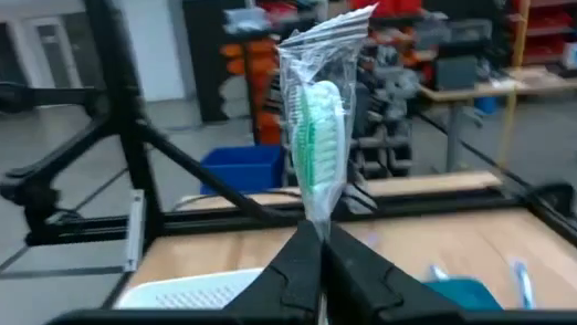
camera proximity the surface at 72,21 vs the surface at 569,278 - the surface at 569,278
shallower of the surface at 524,150 and the surface at 434,87 - the surface at 434,87
the surface at 555,33 distance to camera - 3.8 m
range to the surface at 374,209 - 0.7 m
straight-line distance the surface at 524,150 to the surface at 72,21 - 5.3 m
distance the surface at 555,33 to the surface at 569,278 - 4.3 m
depth to the surface at 231,59 - 2.8 m
